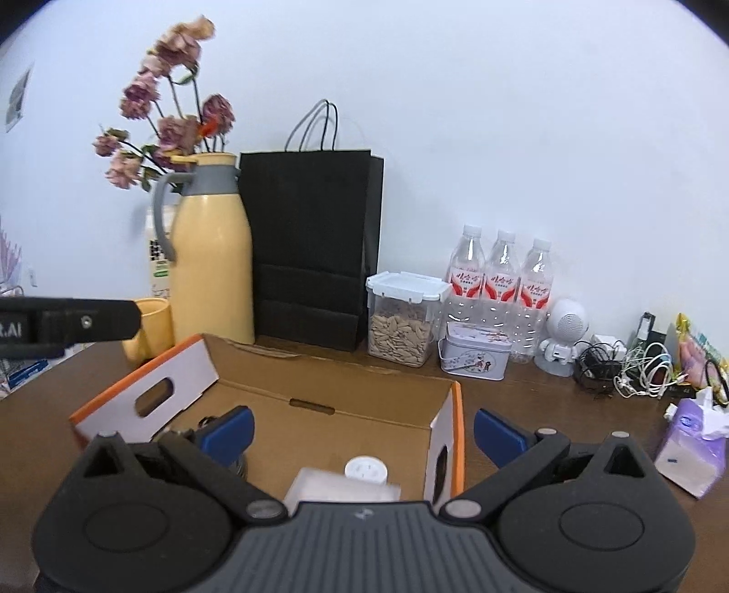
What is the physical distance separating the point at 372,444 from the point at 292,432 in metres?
0.089

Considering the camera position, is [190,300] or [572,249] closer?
[190,300]

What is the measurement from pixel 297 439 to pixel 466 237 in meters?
0.423

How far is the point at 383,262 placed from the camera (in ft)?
2.049

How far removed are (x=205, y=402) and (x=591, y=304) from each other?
0.670 meters

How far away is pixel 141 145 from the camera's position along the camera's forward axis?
64.8 centimetres

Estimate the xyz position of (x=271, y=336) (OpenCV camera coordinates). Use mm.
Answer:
(-170, 12, 602)

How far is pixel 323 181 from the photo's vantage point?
49.1 centimetres

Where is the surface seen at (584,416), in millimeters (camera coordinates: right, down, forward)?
(327, 130, 416)

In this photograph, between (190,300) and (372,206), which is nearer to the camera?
(190,300)

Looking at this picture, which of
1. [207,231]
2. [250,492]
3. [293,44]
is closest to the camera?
[250,492]

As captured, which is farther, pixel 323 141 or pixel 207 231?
pixel 323 141

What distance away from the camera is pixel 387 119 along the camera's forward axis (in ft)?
1.731

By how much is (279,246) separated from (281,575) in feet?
1.827

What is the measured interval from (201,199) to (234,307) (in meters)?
0.170

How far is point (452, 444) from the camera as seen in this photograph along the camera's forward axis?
0.269m

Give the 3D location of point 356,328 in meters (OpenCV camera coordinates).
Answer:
(-0.014, -0.001, 0.555)

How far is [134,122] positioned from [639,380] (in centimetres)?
133.1

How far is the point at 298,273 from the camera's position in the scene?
55.2cm

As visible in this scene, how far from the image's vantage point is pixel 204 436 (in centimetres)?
9.4

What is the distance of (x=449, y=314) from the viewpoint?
1.866ft

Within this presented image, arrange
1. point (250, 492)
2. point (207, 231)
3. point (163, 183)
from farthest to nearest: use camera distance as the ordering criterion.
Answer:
1. point (207, 231)
2. point (163, 183)
3. point (250, 492)

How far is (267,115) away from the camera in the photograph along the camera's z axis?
56.7 cm
